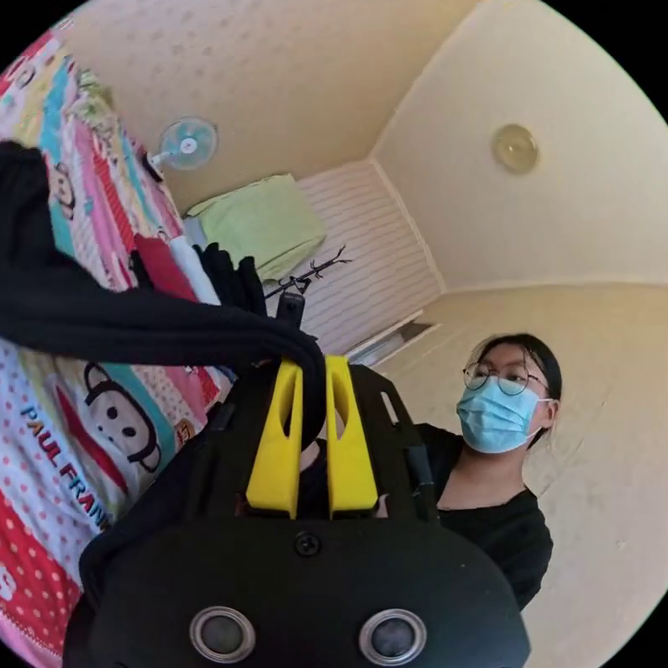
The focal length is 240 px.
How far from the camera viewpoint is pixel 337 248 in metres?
2.955

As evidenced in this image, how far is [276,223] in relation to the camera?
2447 millimetres

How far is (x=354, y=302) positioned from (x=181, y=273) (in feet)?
8.164

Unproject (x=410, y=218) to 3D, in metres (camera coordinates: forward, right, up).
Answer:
(2.897, 1.019, 1.552)

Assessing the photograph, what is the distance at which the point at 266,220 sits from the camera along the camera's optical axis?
2.384 metres

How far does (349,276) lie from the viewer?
299.1 centimetres

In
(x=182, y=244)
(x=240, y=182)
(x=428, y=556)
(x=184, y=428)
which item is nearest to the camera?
(x=428, y=556)

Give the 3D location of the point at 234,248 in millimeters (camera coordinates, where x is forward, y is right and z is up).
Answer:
(2194, -982, 884)

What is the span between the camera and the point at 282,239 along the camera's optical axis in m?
2.490

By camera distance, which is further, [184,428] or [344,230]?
[344,230]

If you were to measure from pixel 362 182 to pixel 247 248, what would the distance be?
1.863 meters

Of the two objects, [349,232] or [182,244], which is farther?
[349,232]

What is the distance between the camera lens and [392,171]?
2.627 meters

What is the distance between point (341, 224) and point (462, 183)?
1.548 metres

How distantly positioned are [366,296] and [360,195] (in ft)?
4.566

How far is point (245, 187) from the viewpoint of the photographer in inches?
89.52

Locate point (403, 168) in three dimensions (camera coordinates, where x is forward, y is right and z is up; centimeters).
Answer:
(246.0, 86.1, 202.4)

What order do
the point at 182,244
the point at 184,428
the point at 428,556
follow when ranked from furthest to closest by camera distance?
the point at 182,244, the point at 184,428, the point at 428,556

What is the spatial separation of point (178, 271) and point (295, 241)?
6.914 ft

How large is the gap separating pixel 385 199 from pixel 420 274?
3.705ft

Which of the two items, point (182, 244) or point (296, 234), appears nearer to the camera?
point (182, 244)

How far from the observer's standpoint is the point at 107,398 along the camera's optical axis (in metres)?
0.249

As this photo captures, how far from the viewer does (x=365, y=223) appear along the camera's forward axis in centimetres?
296.2
